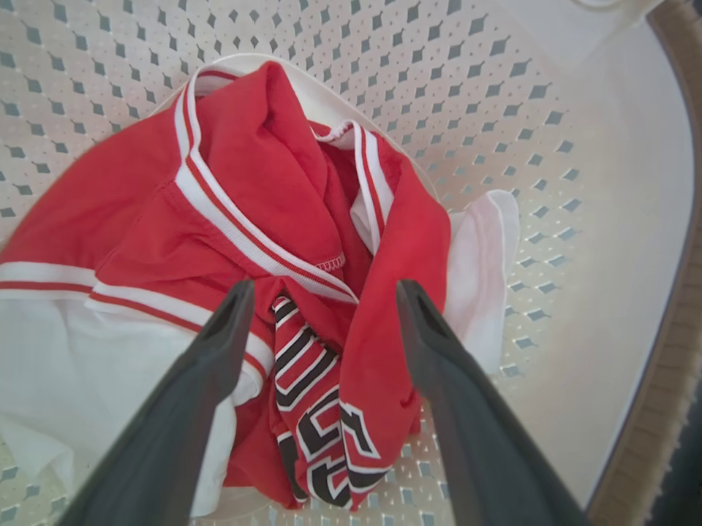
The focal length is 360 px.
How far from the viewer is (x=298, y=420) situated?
15.9 centimetres

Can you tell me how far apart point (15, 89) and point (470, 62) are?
0.182 m

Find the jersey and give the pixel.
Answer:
(265,204)

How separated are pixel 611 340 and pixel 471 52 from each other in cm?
12.6

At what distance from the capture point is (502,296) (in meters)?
0.156

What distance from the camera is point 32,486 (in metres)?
0.140

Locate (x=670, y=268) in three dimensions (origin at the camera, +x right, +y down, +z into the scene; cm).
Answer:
(10.0, 0.2, 11.2)

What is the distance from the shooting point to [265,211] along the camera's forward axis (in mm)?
160

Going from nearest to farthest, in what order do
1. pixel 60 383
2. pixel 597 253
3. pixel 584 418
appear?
pixel 584 418, pixel 597 253, pixel 60 383

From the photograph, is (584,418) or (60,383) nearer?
(584,418)

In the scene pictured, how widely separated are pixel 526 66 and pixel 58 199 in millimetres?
209

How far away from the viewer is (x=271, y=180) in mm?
156

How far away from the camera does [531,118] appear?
15.9 centimetres

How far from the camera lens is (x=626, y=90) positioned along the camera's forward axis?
132 millimetres

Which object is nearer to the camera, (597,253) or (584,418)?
(584,418)

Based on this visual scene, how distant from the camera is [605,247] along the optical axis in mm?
134

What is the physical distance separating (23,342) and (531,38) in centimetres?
26.0

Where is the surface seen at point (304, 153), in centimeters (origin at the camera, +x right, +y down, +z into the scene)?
(-2.1, -5.1, 16.5)
